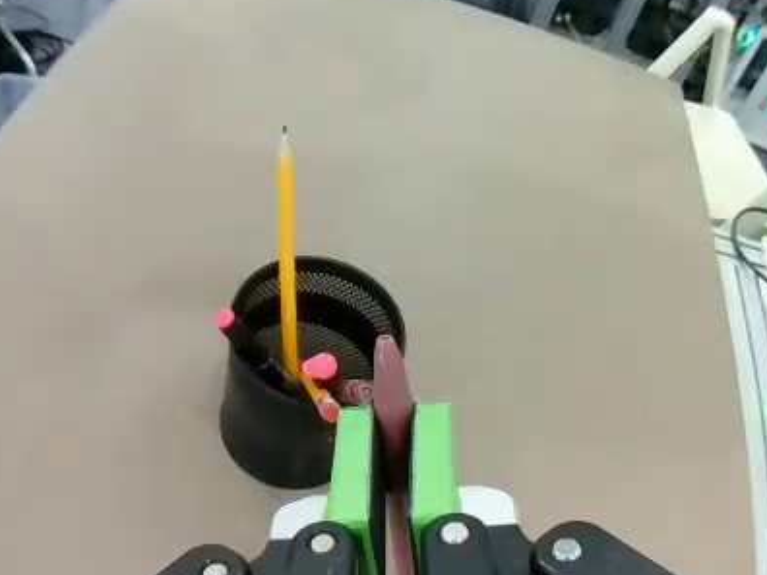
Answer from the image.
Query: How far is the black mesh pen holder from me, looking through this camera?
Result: 32.6 cm
